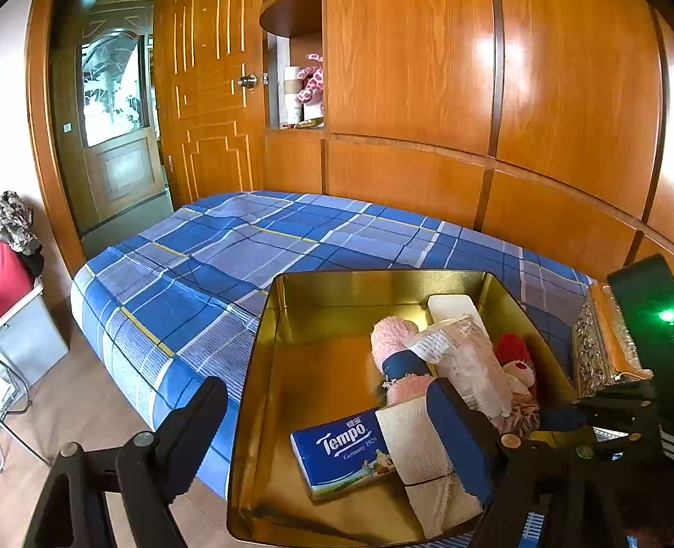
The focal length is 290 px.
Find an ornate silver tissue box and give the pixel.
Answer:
(602, 347)

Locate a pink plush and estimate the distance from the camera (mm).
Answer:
[390,343], 257 mm

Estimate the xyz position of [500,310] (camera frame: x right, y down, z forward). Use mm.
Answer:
(201, 41, 314)

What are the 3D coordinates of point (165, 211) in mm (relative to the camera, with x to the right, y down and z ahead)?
(-1815, -707, 2650)

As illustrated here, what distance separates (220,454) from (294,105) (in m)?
1.082

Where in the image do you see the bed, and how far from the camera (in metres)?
[235,253], 0.474 metres

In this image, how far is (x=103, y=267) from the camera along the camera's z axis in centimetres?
45.0

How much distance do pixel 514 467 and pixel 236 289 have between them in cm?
38.5

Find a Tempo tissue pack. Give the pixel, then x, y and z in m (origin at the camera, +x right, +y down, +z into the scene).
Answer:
(343, 451), at (0.005, 0.120, 0.170)

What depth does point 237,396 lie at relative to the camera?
0.798 ft

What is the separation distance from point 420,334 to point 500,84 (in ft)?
1.680

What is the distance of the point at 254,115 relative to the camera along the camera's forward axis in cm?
114.9

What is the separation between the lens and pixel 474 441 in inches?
2.60

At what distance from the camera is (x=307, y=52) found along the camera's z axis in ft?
3.240

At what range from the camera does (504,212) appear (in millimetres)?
526

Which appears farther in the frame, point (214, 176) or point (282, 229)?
point (214, 176)

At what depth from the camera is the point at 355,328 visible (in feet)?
1.069

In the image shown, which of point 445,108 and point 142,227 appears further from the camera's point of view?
point 142,227

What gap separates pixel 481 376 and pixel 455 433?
14.0cm

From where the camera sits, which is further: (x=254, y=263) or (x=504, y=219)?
(x=504, y=219)

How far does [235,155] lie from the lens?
50.93 inches

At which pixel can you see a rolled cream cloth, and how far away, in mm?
(423, 465), 153 mm

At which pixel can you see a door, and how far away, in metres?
[206, 88], 1.159 metres
